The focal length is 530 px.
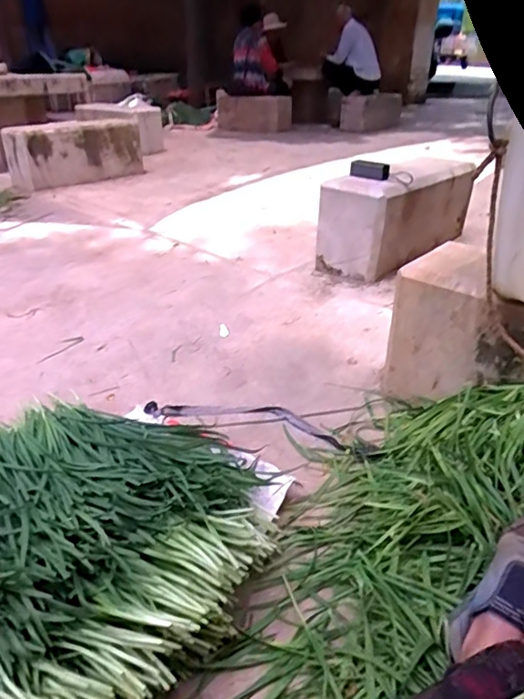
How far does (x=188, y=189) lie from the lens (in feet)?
8.419

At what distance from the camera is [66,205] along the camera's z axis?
237.8cm

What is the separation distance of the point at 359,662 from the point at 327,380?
2.152 feet

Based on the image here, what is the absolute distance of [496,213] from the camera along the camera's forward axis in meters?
0.847

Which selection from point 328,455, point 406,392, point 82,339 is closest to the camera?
point 328,455

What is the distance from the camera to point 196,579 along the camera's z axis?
0.681 metres

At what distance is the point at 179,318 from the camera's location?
150.8cm

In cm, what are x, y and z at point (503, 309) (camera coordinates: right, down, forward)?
(41.8, -6.9, 91.8)

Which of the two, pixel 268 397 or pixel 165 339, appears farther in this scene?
pixel 165 339

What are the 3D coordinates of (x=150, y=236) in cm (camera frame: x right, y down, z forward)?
(-42.9, -43.6, 203.9)

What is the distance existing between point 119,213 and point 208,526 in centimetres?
184.9

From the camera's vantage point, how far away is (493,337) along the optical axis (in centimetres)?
95.2

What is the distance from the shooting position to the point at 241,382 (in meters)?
1.227

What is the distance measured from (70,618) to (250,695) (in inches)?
9.46

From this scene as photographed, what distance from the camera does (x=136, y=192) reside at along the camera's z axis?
8.150 ft

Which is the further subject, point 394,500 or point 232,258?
point 232,258

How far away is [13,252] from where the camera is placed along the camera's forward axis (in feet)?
6.174

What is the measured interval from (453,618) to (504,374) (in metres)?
0.462

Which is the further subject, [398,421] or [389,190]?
[389,190]

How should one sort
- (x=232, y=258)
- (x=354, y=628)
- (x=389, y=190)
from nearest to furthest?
(x=354, y=628), (x=389, y=190), (x=232, y=258)

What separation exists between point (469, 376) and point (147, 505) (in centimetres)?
64.6

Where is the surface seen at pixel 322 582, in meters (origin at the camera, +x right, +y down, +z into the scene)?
(0.088, 0.339, 0.772)

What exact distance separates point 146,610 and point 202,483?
0.197 meters
